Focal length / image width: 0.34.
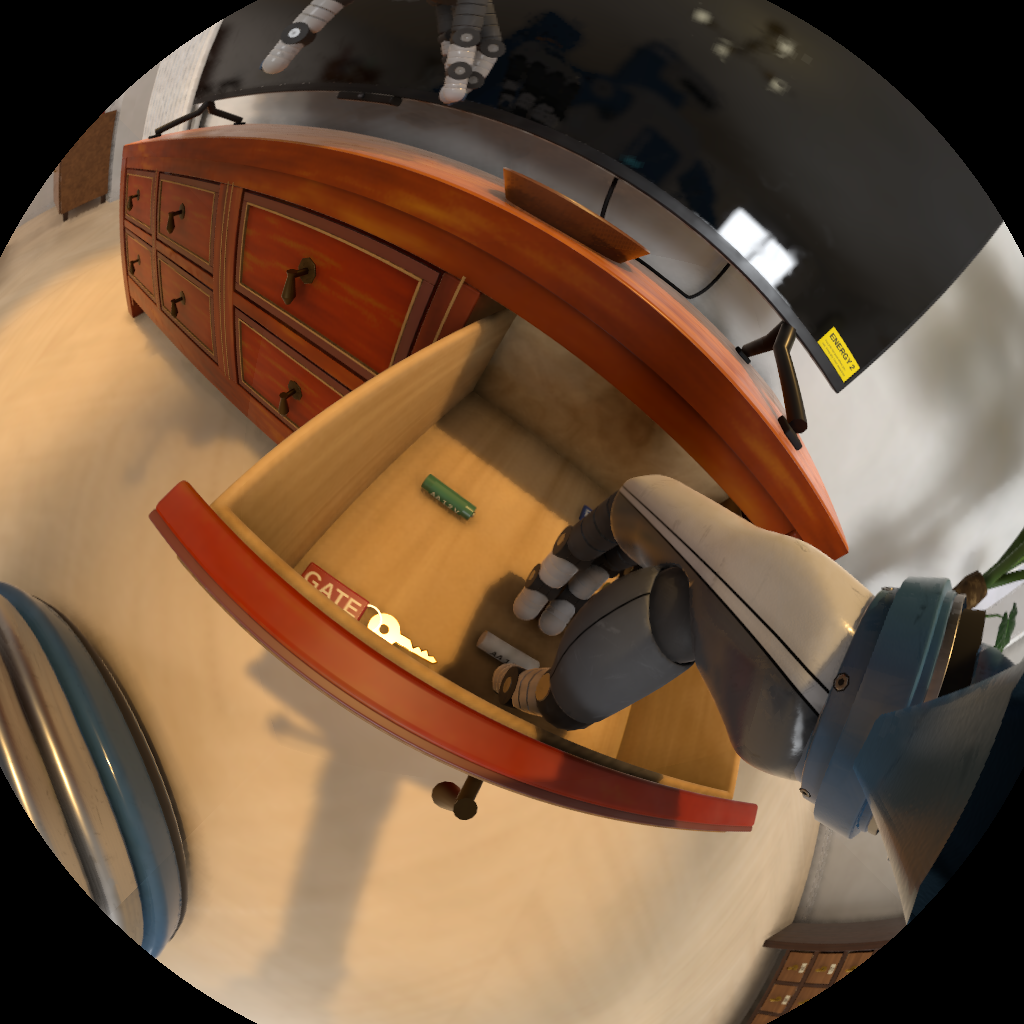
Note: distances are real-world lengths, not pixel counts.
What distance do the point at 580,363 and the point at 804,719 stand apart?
32.2 centimetres

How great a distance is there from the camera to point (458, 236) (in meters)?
0.19

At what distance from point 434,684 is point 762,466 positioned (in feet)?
0.86

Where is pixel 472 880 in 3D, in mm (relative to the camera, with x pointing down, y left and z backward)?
(623, 67, -339)

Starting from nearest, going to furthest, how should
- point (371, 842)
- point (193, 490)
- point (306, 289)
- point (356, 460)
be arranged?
point (193, 490) → point (356, 460) → point (306, 289) → point (371, 842)

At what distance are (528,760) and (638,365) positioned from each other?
0.774 feet

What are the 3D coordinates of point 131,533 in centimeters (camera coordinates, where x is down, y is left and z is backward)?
(3.8, 67.4, -33.9)

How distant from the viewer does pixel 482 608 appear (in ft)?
0.83

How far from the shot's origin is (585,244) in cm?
20.2

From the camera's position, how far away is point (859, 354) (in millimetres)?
216

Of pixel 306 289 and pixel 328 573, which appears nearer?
pixel 328 573

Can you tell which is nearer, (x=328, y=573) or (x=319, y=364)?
(x=328, y=573)

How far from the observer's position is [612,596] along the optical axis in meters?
0.10

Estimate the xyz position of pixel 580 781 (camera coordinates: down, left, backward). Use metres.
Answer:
(0.091, -0.023, -0.090)

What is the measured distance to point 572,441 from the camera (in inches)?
14.60

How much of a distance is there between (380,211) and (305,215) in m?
0.10

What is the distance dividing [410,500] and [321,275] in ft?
0.83

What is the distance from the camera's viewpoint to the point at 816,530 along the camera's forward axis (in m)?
0.22

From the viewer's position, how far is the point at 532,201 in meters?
0.18

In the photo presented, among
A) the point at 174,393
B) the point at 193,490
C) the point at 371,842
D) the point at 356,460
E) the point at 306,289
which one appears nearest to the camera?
the point at 193,490

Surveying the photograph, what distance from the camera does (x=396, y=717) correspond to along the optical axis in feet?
0.26

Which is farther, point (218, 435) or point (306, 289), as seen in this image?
point (218, 435)

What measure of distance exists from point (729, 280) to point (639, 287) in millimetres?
403
